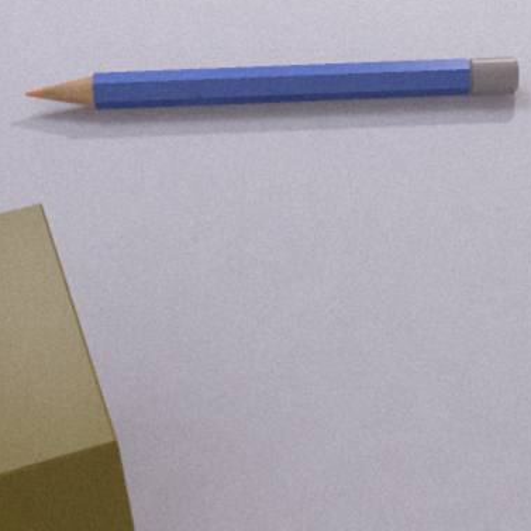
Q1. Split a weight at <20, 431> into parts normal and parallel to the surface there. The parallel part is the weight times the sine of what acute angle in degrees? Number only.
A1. 0

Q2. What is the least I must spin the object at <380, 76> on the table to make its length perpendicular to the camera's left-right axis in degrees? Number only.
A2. 89

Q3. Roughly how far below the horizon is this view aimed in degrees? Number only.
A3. 44

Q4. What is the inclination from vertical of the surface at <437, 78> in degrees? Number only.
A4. 31

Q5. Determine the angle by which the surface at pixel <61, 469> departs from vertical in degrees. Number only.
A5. 0

